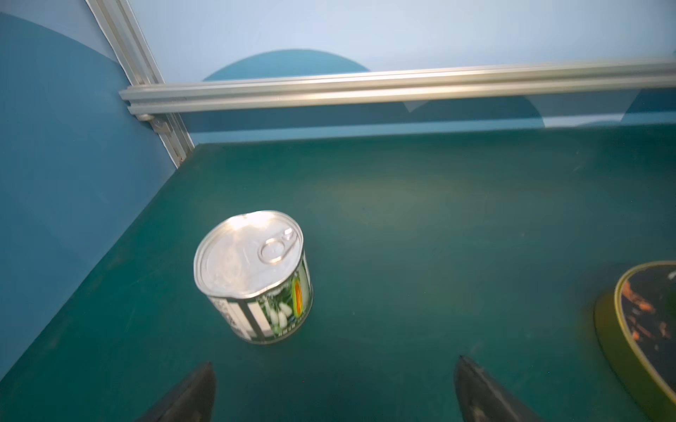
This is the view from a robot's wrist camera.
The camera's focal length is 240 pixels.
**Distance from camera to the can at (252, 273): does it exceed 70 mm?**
Yes

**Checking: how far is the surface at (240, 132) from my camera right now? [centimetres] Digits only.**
40.0

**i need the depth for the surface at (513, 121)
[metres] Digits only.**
0.383

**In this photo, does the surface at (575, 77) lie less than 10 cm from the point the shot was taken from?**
No

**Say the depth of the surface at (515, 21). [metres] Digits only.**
0.320

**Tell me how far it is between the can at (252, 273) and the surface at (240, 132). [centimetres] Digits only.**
33.2

